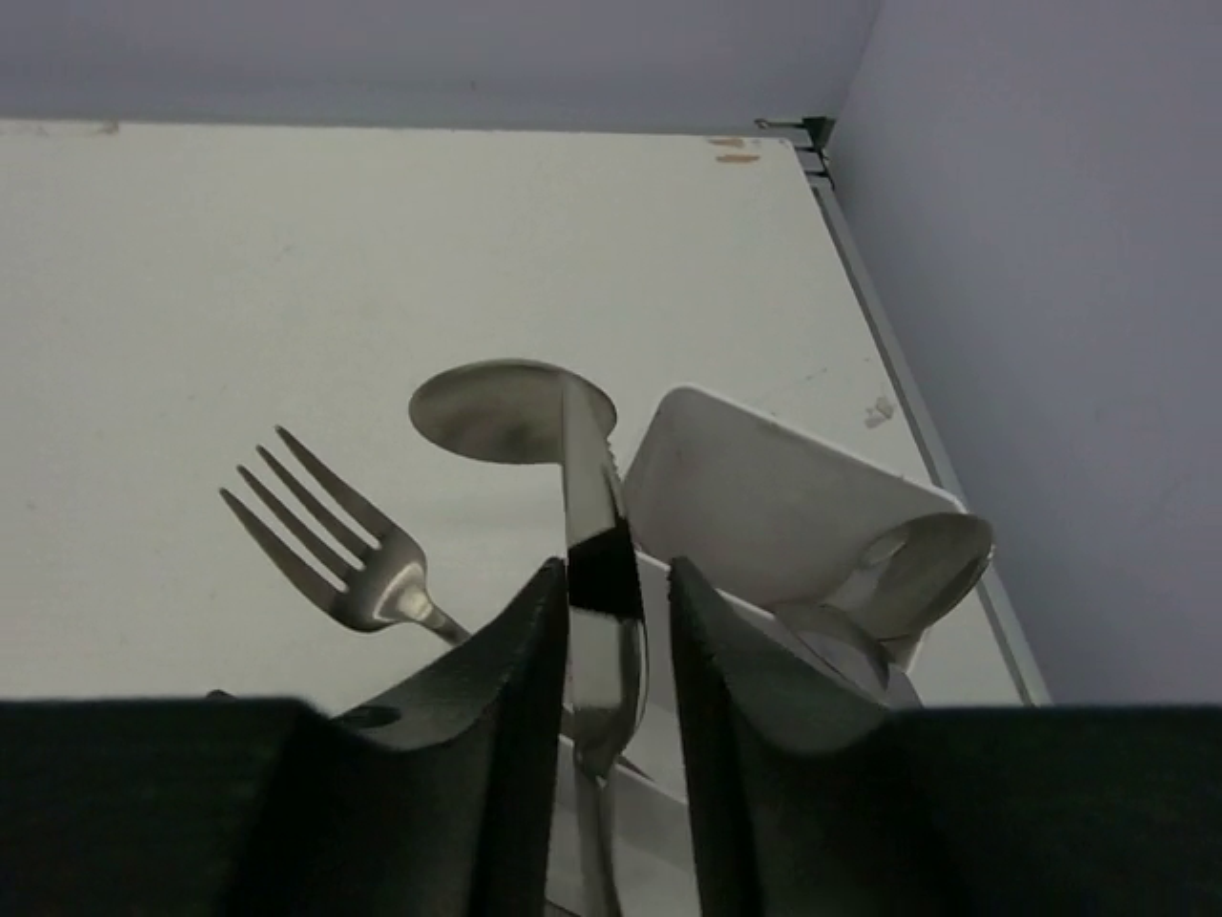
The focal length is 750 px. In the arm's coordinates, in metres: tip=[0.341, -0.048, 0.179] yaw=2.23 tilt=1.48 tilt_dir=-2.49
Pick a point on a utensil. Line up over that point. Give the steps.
Utensil: at (608, 654)
Where the gripper would land: (619, 560)
Offset right in the picture ≈ -0.003 m
Offset up in the picture ≈ -0.023 m
Picture right, in the arm's axes = (cos(yaw), sin(yaw)) = (cos(2.23), sin(2.23)) = (-0.612, 0.790)
Picture up, in the arm's axes = (-sin(yaw), cos(yaw)) = (-0.790, -0.612)
Move = offset right · picture right + offset up · picture up = -0.003 · (-0.612, 0.790) + (-0.023) · (-0.790, -0.612) = (0.020, 0.012) m
Target = tip + move = (0.341, -0.048) + (0.020, 0.012) = (0.361, -0.036) m
Distance to move = √(0.020² + 0.012²) = 0.023 m
Lined up to begin with (within 0.02 m)? 0.023 ≥ 0.02, so no
